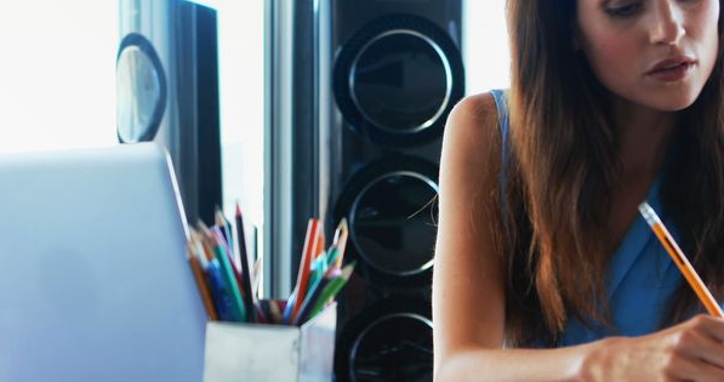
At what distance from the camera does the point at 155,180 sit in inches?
36.3

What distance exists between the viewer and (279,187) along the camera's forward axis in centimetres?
355

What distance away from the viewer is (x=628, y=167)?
5.46 feet

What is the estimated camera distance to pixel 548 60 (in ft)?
5.36

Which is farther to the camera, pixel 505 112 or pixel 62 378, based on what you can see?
pixel 505 112

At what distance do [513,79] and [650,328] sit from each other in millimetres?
383

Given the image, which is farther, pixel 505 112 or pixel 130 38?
pixel 130 38

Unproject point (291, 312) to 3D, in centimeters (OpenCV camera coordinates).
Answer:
(-5, 9, 91)

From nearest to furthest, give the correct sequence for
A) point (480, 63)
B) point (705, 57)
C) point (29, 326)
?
point (29, 326)
point (705, 57)
point (480, 63)

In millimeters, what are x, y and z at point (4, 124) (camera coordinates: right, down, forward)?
(-817, -152, 2756)

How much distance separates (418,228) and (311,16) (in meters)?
1.11

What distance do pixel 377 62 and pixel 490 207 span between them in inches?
43.1

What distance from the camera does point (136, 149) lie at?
0.93 m

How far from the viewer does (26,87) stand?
2800mm

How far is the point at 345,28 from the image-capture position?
2638 mm

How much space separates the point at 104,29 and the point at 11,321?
204 centimetres

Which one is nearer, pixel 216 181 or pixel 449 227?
pixel 449 227

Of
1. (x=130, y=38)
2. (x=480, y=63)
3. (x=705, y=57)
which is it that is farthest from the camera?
(x=480, y=63)

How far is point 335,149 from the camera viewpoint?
2650mm

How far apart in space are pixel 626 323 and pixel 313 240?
70 centimetres

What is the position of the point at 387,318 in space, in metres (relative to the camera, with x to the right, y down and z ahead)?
(0.06, 0.28, 2.64)

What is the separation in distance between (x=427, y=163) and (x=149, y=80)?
623mm

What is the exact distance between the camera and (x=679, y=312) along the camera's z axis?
1.50 meters
